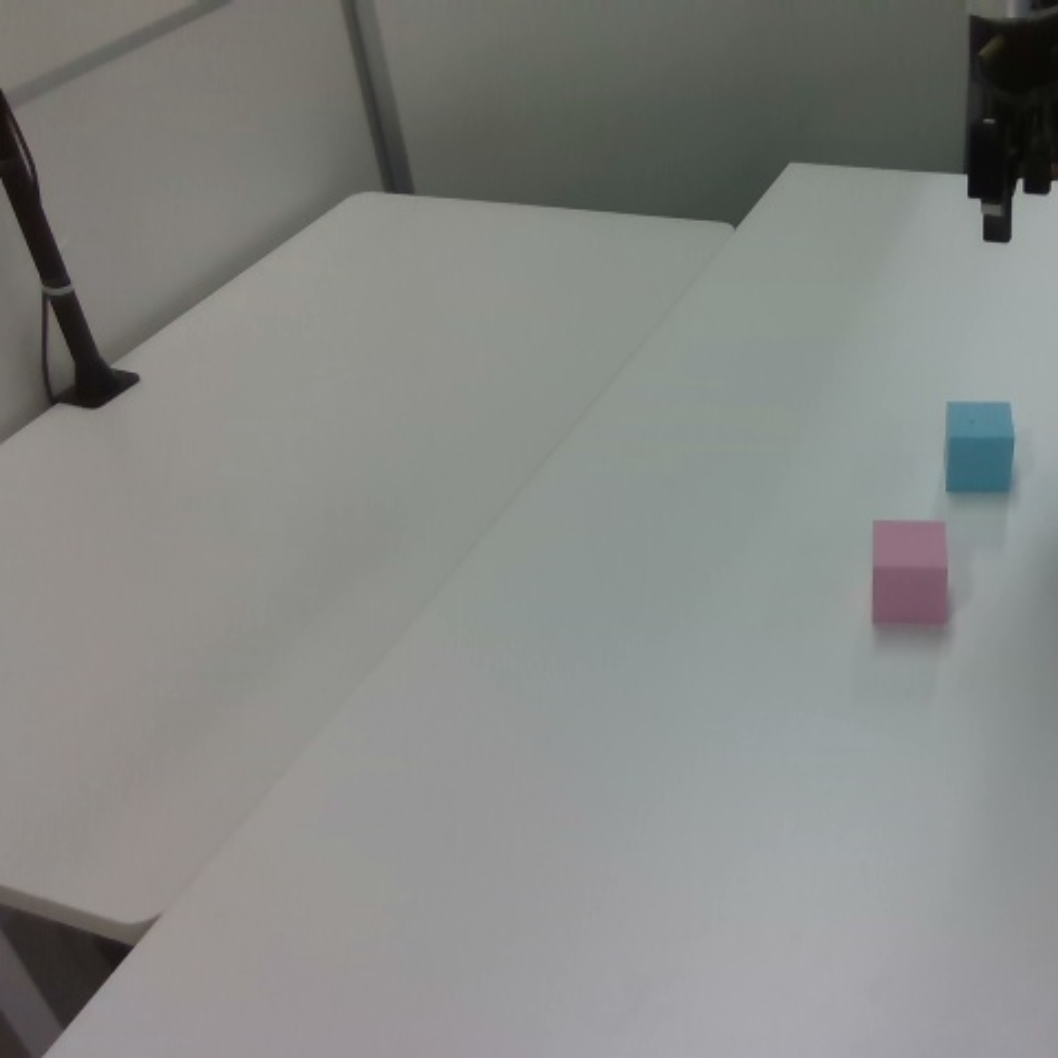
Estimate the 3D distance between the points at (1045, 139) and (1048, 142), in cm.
0.4
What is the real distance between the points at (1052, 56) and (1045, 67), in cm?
0.9
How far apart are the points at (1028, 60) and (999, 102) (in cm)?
3.7
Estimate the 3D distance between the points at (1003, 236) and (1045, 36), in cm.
15.2
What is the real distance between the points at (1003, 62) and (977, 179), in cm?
8.5
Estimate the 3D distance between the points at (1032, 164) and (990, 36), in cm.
15.3
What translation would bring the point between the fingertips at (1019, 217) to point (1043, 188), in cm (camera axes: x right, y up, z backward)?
2.5, 2.9, -2.2
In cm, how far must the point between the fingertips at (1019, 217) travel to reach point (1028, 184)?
4.6
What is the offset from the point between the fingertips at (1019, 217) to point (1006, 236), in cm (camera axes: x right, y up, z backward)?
-1.9, -2.5, 3.9
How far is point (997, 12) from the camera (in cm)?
96.6
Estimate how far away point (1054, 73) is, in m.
0.997
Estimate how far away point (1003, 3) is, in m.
0.960
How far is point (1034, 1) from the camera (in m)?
0.955
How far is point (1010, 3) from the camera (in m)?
0.958
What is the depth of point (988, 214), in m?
1.048
